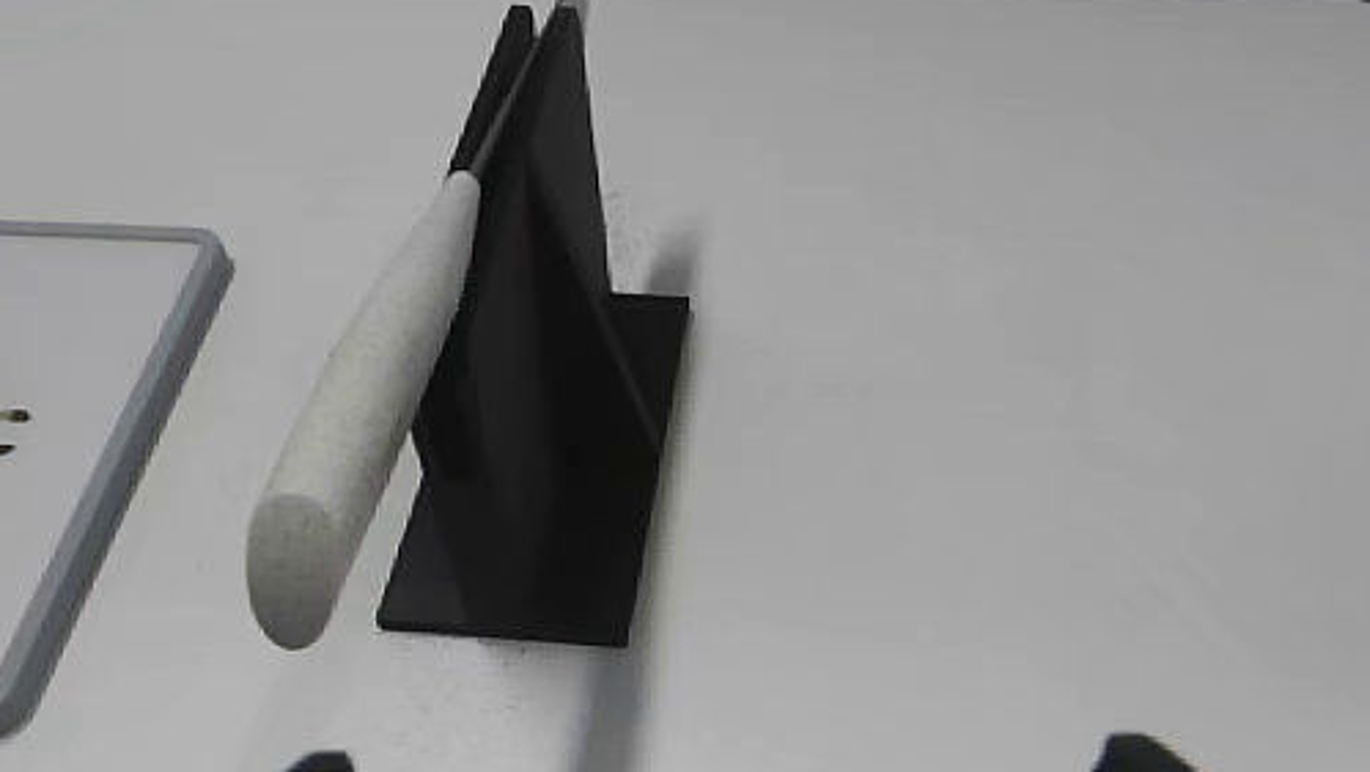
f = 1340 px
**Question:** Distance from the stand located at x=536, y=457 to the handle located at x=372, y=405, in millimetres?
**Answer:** About 129 millimetres apart.

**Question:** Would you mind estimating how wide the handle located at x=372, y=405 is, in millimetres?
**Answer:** Maybe 20 millimetres.

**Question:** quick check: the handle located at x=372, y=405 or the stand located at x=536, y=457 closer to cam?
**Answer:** The handle, I think.

